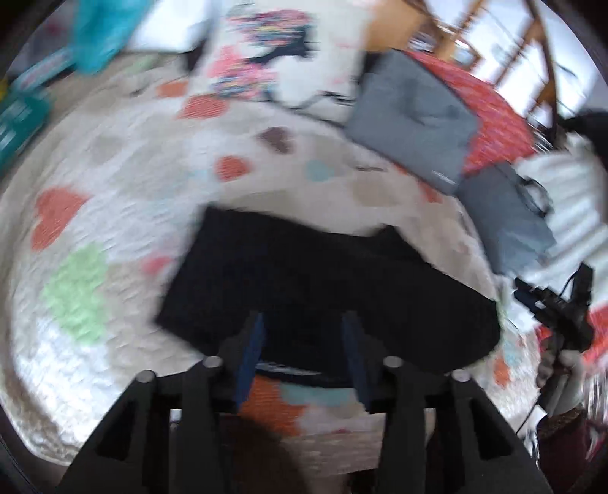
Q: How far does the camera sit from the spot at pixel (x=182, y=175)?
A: 10.8 in.
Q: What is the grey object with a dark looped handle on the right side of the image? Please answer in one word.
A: Bag
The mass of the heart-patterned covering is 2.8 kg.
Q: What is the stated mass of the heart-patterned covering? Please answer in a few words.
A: 2.8 kg
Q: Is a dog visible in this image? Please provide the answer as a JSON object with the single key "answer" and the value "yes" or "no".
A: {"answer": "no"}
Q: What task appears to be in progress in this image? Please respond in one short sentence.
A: A black garment appears to be being folded or arranged on a bed.
